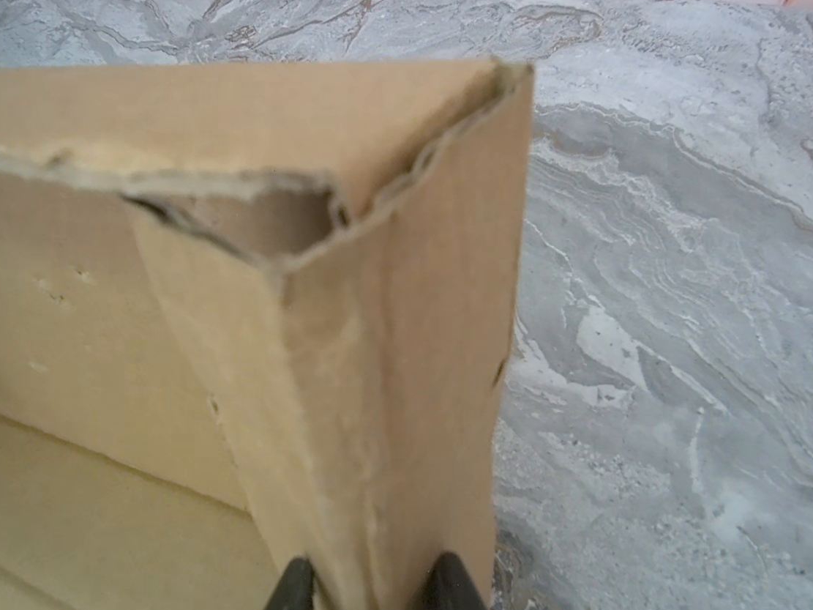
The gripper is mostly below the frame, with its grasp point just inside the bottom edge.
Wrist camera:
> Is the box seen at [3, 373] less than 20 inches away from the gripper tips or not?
Yes
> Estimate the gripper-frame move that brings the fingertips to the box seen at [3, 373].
Left by 6.6 inches, down by 1.6 inches, forward by 5.1 inches
